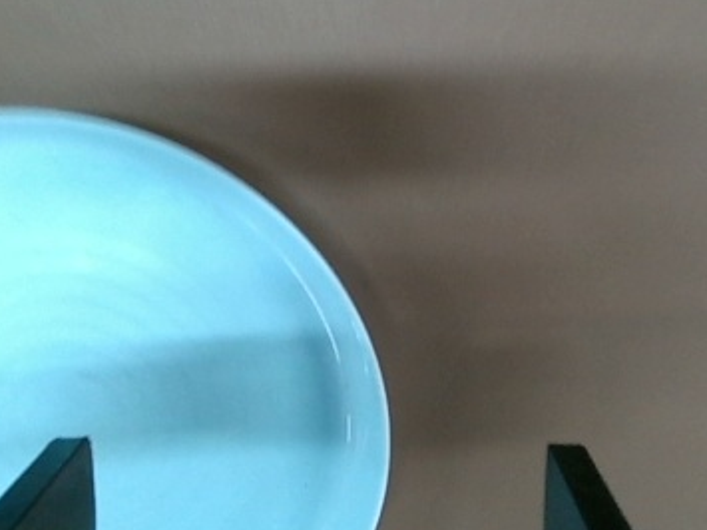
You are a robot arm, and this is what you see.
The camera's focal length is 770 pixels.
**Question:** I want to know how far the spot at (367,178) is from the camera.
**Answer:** around 0.213 meters

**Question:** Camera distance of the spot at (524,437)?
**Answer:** around 0.240 meters

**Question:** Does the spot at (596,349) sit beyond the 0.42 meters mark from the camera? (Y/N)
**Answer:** N

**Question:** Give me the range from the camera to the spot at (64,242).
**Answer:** around 0.214 meters

